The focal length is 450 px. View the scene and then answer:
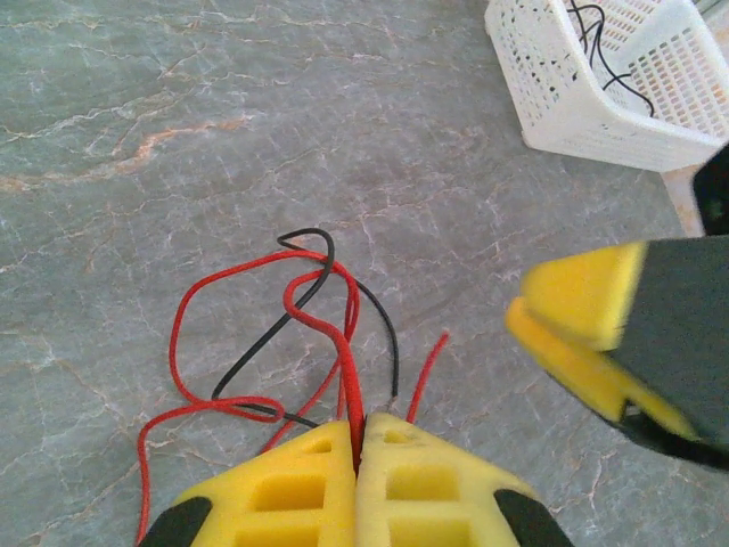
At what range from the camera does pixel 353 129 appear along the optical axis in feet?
1.236

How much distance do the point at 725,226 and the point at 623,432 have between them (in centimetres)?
9.4

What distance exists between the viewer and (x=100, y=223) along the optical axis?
0.846 feet

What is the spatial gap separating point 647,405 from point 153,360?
0.230 m

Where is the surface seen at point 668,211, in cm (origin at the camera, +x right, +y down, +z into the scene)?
(41.2, -8.4, 59.1)

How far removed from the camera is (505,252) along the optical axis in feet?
1.348

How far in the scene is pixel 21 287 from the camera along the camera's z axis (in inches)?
9.02

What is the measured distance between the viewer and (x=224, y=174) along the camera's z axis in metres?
0.306

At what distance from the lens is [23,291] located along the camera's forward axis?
229mm

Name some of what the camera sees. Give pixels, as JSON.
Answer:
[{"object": "red cable", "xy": [347, 365]}, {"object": "black cable", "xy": [275, 331]}]

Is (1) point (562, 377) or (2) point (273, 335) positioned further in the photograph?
(2) point (273, 335)

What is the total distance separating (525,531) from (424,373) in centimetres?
27.5

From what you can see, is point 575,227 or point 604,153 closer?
point 575,227

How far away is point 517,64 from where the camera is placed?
0.476m

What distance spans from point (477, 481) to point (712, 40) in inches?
30.00

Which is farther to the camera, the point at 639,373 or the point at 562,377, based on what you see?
the point at 562,377

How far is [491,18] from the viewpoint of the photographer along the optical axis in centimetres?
51.3

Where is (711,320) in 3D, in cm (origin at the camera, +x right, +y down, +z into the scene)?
(9.5, 1.2, 11.9)
